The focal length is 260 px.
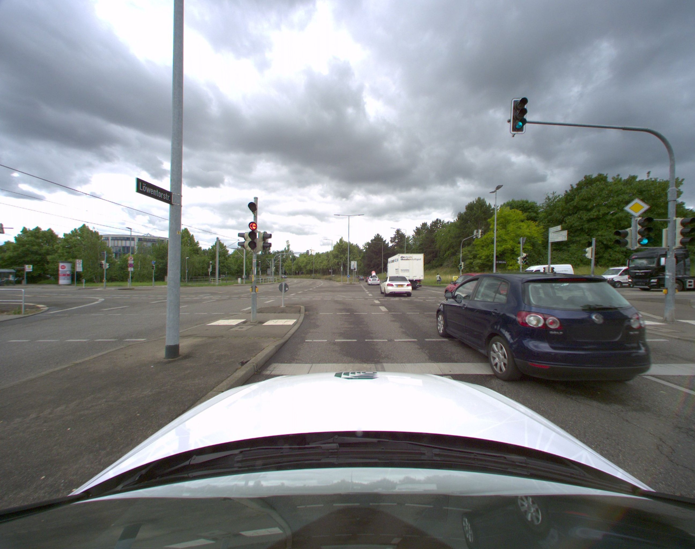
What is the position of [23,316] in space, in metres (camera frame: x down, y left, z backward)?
(1.64, 12.59, -9.96)

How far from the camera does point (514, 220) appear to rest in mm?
46919

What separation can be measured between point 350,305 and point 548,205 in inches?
2289

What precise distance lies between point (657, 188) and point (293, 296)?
56.1 metres

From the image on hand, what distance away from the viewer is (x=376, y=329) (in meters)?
7.16

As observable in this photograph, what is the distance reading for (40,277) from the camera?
5470cm

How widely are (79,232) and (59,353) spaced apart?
235ft

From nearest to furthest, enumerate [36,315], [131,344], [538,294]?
[538,294], [131,344], [36,315]

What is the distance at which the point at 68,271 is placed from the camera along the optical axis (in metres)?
44.8

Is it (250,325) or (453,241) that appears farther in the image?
(453,241)

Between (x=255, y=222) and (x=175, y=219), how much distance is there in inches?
151

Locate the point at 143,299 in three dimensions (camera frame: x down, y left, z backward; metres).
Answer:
(1.77, 14.45, -18.01)

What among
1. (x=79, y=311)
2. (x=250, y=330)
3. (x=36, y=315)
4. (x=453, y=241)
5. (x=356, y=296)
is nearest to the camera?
(x=250, y=330)

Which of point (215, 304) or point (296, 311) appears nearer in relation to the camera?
point (296, 311)

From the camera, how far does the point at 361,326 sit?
7.66m

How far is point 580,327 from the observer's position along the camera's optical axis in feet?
9.51

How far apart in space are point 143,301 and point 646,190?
65.1m

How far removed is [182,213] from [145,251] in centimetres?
5398

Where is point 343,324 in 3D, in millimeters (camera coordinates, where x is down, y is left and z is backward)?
(1542, 283, -7857)

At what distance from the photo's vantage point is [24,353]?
16.9ft

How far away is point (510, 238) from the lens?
45.0 m

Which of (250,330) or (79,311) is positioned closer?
(250,330)

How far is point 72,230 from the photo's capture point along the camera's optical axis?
176ft
